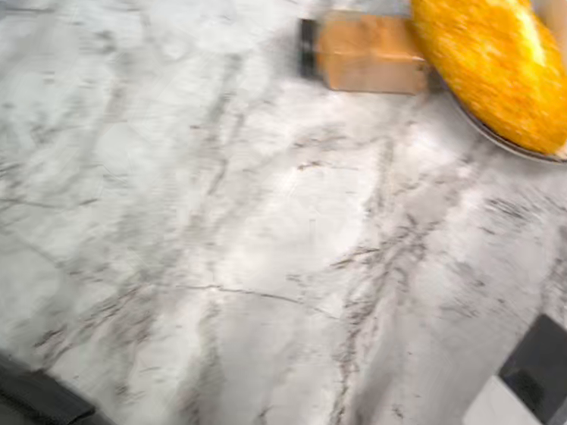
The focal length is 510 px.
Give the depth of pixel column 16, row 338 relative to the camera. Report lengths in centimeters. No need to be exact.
36 centimeters
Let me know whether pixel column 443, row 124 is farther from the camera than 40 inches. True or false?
False
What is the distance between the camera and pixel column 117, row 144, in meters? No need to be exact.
0.42 meters
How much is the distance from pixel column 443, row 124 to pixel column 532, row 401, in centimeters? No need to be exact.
32 centimeters
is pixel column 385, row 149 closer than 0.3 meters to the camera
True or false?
False
